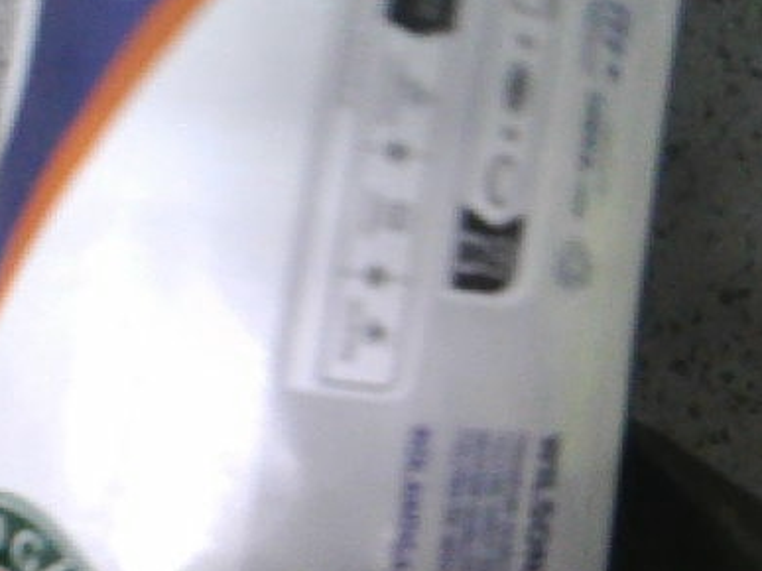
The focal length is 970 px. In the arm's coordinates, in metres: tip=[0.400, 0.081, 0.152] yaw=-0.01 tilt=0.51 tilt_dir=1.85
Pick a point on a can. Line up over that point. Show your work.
Can: at (327, 284)
Spot straight below the gripper: (284, 509)
Offset right in the image ≈ 0.011 m
Offset up in the image ≈ 0.023 m
Image right, in the arm's axes = (cos(yaw), sin(yaw)) = (cos(-0.01), sin(-0.01)) = (1.000, -0.010)
Image up, in the arm's axes = (-sin(yaw), cos(yaw)) = (0.010, 1.000)
Move = offset right × image right + offset up × image up = 0.011 × (1.000, -0.010) + 0.023 × (0.010, 1.000) = (0.011, 0.023) m
New position = tip + move = (0.400, 0.081) + (0.011, 0.023) = (0.411, 0.104) m
Distance to move = √(0.011² + 0.023²) = 0.025 m
Lined up already (within 0.02 m)? 0.025 ≥ 0.02, so no
